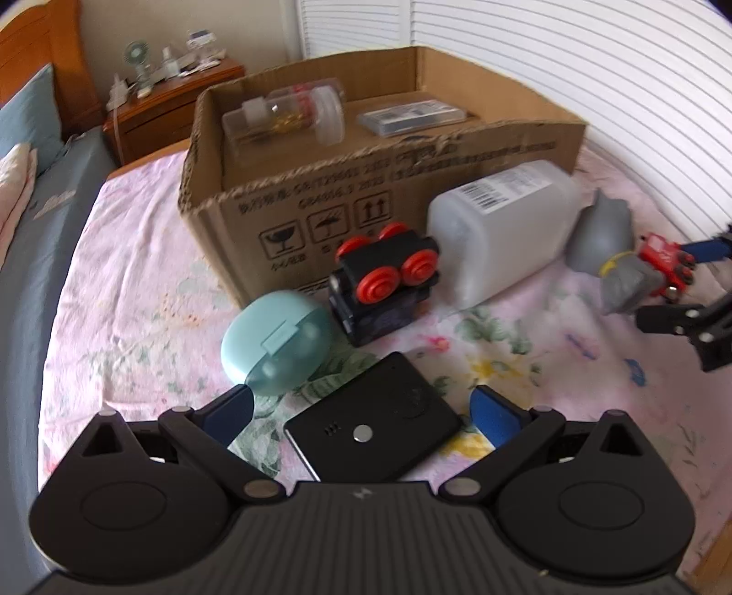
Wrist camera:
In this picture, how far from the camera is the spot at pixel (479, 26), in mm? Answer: 428 millimeters
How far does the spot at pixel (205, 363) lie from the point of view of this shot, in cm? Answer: 17.1 centimeters
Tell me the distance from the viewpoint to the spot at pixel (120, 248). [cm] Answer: 23.5 centimeters
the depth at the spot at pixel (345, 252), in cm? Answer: 15.2 centimeters
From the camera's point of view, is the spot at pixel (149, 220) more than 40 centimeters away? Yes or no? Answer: no
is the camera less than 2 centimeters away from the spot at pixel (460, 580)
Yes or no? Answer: no
